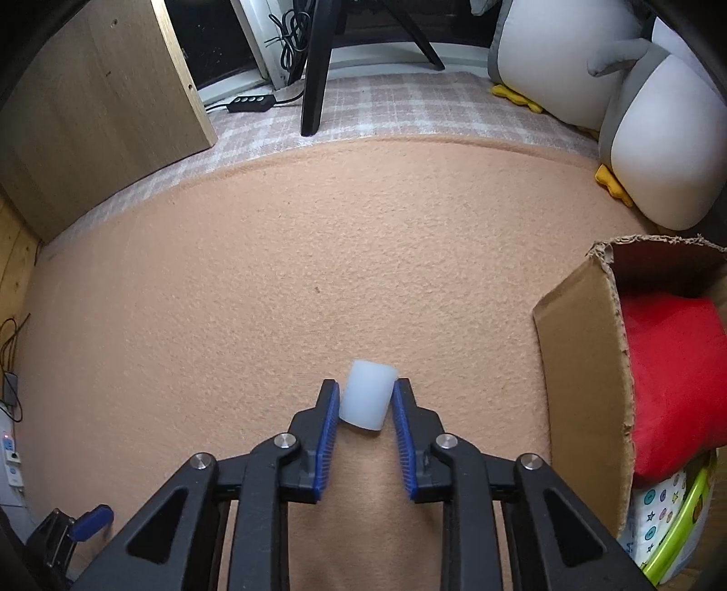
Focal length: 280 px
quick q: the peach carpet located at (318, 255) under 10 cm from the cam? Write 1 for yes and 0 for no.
0
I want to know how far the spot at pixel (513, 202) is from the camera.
Roughly 14.9 cm.
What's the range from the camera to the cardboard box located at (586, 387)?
Roughly 7.7 cm.
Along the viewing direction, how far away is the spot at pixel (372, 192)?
Roughly 16.3 cm.
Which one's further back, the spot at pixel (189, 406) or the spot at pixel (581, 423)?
The spot at pixel (189, 406).
